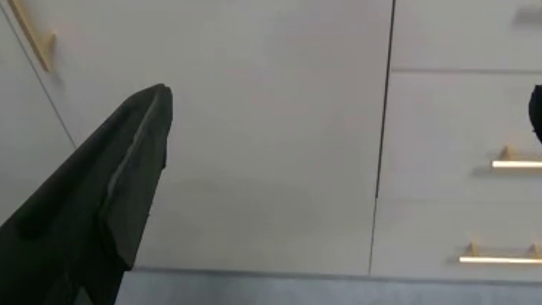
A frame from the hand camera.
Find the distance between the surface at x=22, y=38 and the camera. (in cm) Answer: Depth: 51.2 centimeters.
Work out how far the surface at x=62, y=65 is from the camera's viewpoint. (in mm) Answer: Close to 529 millimeters.
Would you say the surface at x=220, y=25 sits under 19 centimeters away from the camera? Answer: no
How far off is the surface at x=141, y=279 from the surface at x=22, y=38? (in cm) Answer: 56.5 centimeters
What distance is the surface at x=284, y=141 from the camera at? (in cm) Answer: That's 56.7 centimeters.
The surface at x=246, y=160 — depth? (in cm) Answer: Approximately 60.1 centimeters.
